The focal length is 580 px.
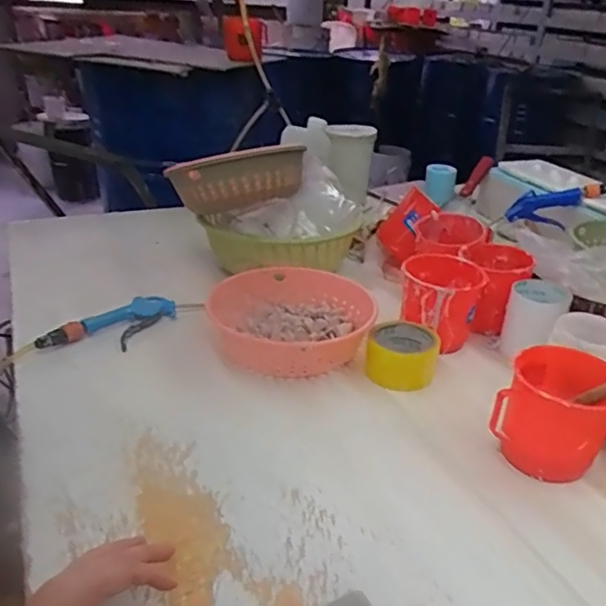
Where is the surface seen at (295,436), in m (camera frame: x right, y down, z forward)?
(-0.008, 0.152, 0.643)

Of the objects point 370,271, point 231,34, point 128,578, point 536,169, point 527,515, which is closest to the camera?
point 128,578

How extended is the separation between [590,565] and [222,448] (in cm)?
38.6

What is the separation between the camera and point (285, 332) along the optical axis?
2.698ft

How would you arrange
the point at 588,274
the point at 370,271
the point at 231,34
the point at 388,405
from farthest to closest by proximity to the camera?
the point at 231,34, the point at 370,271, the point at 588,274, the point at 388,405

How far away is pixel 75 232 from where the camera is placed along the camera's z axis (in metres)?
1.148

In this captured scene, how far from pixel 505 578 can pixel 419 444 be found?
18.2cm

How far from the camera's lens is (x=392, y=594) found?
1.544 ft

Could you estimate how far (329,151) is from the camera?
4.239 feet

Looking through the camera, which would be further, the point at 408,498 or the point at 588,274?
the point at 588,274

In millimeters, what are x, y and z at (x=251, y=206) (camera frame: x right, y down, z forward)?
(-79, -147, 914)

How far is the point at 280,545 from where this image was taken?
0.512 m

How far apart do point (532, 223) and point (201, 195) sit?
684mm

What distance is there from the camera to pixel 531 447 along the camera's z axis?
0.589 meters

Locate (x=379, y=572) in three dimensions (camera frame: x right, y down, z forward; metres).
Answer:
(0.068, 0.240, 0.491)

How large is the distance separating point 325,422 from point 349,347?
0.134 m

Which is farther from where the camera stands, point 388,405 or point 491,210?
point 491,210

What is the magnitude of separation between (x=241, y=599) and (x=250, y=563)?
0.036 metres

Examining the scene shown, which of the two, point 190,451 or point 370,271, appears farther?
point 370,271

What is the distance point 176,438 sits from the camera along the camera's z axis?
2.115 feet

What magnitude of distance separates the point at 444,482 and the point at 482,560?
102 millimetres

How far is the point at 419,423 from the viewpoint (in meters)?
0.679

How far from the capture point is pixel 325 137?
49.80 inches
